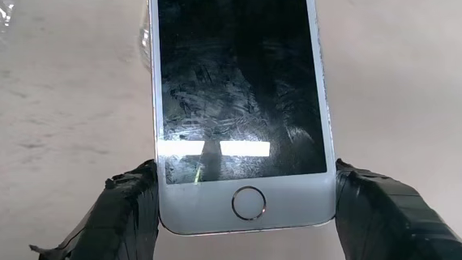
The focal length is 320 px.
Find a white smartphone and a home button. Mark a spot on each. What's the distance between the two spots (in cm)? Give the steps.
White smartphone: at (245, 154), depth ≈ 9.1 cm
Home button: at (248, 200), depth ≈ 8.9 cm
Gap across the image ≈ 1.3 cm
Depth gap = 9.1 − 8.9 = 0.2 cm
Distance = √(gap across the image² + depth gap²) = √(1.3² + 0.2²) = 1.3 cm
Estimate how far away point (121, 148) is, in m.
0.118
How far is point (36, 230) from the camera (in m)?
0.110
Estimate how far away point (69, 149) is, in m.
0.114
